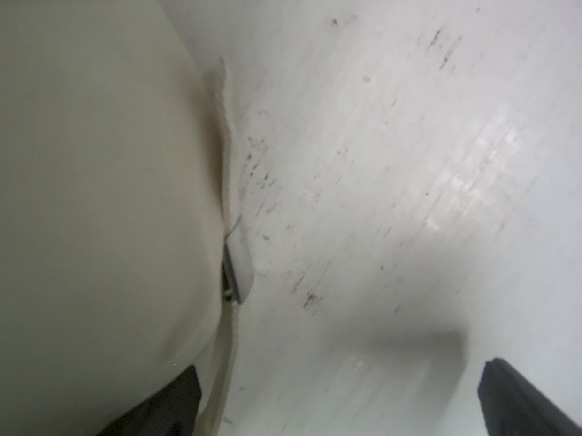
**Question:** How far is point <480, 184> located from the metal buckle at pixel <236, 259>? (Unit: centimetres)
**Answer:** About 8 centimetres.

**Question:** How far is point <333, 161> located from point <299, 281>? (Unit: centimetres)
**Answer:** About 4 centimetres.

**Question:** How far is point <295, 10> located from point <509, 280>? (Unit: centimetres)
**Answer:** About 10 centimetres.

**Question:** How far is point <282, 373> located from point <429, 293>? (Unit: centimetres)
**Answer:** About 6 centimetres.

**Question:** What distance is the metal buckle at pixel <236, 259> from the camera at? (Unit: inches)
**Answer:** About 4 inches.

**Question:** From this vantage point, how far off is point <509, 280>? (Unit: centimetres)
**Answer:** About 9 centimetres.

